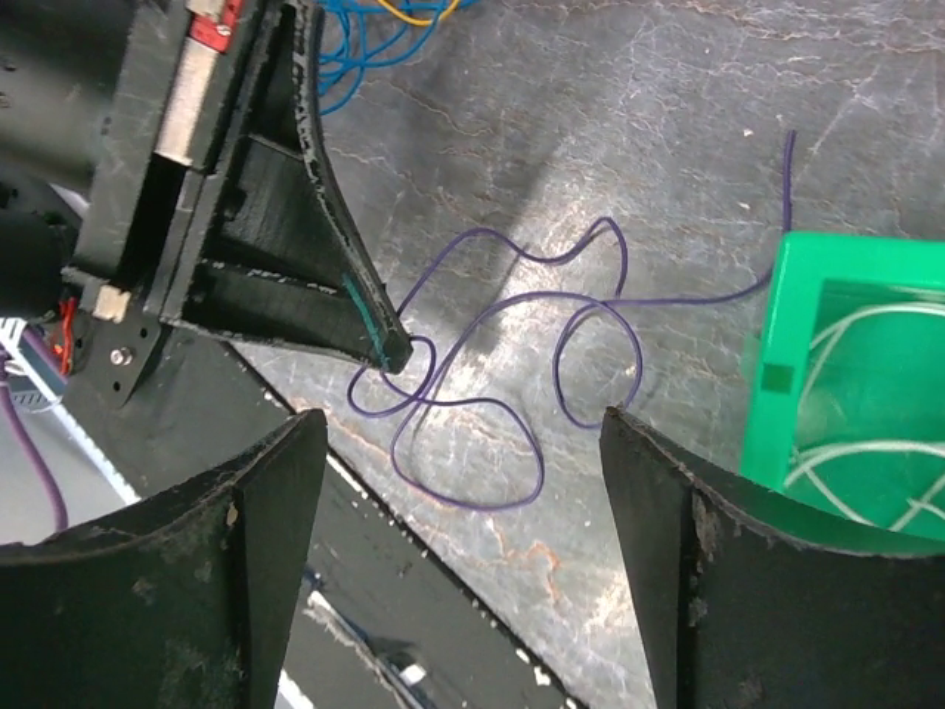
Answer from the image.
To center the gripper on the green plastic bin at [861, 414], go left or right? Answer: The answer is right.
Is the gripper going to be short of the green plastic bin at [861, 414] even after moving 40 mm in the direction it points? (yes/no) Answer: no
